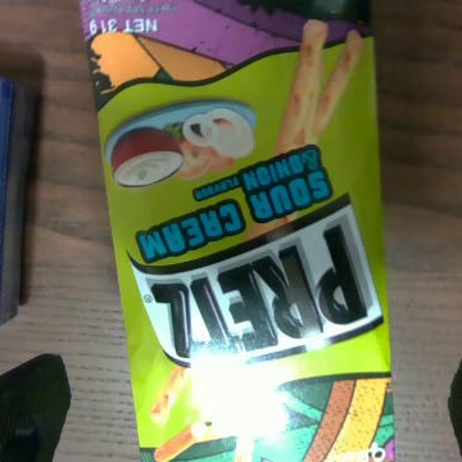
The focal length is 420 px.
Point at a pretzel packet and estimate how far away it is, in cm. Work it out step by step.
Location: (234, 78)
Opposite edges: (113, 237), (381, 223)
Span in pixels = √((381 − 113)² + (237 − 223)²) = 268 px
Physical span ≈ 7.3 cm
Depth = focal length × physical span ÷ span in pixels = 420 × 7.3 ÷ 268 = 11.4 cm
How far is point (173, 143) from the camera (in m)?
0.106
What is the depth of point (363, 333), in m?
0.118
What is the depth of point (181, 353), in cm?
11.7
